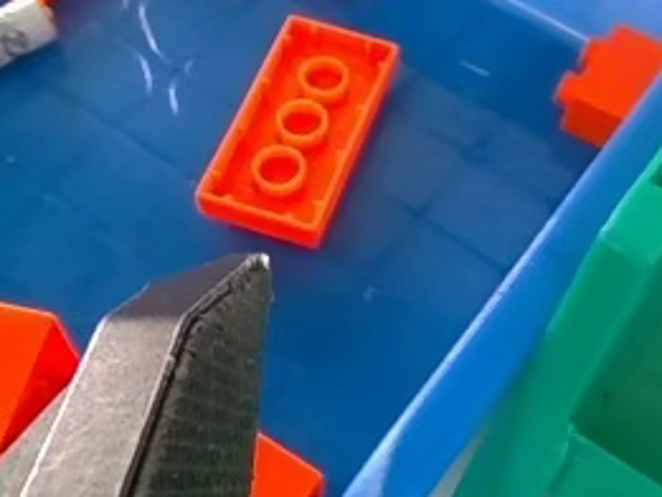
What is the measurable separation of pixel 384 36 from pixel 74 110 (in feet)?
0.27

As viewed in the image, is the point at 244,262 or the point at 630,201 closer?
the point at 244,262

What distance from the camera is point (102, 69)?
0.867 feet

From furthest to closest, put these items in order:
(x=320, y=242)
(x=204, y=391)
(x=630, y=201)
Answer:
(x=320, y=242), (x=630, y=201), (x=204, y=391)

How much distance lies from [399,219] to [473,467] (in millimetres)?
83

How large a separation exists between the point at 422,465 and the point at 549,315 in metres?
0.03

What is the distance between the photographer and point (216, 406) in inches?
3.13

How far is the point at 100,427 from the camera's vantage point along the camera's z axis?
0.226 ft

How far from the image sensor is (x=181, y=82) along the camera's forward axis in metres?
0.26

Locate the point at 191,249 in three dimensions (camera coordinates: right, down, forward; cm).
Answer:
(-3.2, 0.0, 23.8)

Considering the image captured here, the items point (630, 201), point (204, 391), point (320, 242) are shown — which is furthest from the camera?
point (320, 242)

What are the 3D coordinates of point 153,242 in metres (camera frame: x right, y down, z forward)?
(-0.041, -0.002, 0.239)

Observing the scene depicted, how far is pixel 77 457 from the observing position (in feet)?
0.22

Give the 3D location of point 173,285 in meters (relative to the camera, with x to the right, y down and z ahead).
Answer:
(-0.014, 0.003, 0.088)

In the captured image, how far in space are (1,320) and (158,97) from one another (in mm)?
91

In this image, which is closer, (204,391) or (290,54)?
(204,391)

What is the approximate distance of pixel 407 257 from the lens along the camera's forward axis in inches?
9.31

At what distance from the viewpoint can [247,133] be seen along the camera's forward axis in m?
0.24

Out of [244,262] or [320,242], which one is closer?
[244,262]

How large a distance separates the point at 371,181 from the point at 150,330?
0.17 metres

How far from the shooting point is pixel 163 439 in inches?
2.68

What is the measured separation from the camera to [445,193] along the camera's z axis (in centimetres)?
24.6
